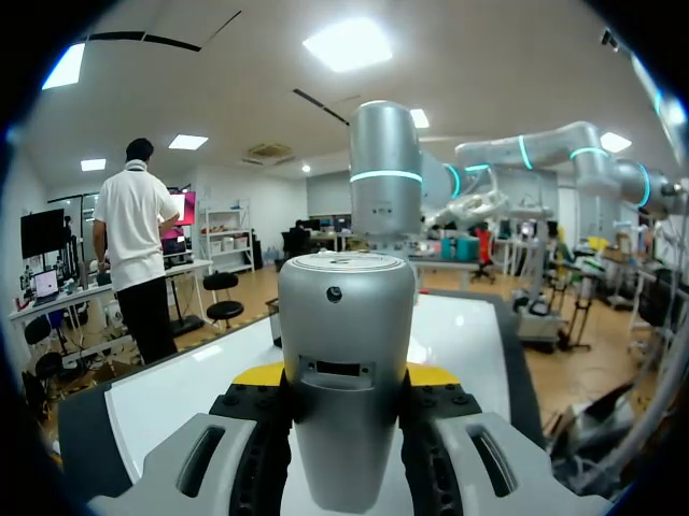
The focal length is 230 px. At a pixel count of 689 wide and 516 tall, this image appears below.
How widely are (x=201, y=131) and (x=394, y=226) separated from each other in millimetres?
3787

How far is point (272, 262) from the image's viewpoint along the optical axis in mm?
5733

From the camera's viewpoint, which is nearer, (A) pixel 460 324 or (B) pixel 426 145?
(A) pixel 460 324

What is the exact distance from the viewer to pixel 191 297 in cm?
299.0

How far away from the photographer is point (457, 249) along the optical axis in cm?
156.9

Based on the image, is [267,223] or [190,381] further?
[267,223]

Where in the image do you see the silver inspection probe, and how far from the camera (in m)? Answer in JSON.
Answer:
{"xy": [347, 312], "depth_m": 0.067}

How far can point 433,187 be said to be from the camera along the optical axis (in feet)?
1.091

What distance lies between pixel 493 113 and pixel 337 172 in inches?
166.11

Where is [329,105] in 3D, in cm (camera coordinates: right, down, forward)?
(-26.4, -210.9, 245.4)

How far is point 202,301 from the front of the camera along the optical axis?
2954 millimetres

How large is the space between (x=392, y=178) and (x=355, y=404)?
0.827ft

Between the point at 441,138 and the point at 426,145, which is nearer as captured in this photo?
the point at 441,138

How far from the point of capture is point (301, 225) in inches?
239.68

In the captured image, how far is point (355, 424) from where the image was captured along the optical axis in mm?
71

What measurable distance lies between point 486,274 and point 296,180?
5.355 m

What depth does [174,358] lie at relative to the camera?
34.7 cm

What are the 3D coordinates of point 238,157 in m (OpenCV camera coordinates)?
(-2.333, -2.275, 3.972)
